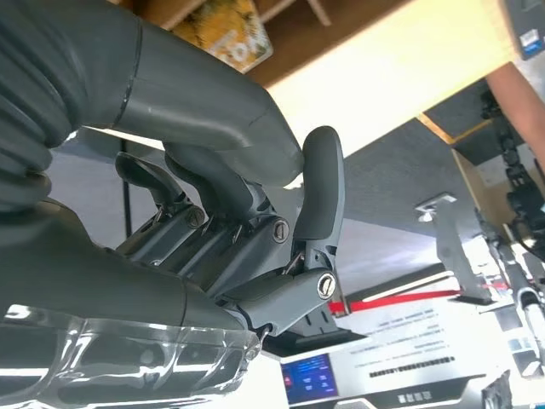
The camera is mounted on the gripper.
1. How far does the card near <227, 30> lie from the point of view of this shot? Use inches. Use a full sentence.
In camera coordinates, the card near <227, 30> has a depth of 8.4 inches.
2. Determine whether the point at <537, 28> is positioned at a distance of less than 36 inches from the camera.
yes
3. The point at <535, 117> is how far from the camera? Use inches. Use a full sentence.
Relative to the camera, the point at <535, 117> sits at a depth of 27.0 inches.
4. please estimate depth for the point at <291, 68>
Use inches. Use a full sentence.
The point at <291, 68> sits 8.8 inches from the camera.
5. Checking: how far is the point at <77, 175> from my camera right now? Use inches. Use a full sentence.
The camera sees the point at <77, 175> at a depth of 72.9 inches.
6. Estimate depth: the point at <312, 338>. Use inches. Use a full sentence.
The camera sees the point at <312, 338> at a depth of 49.9 inches.
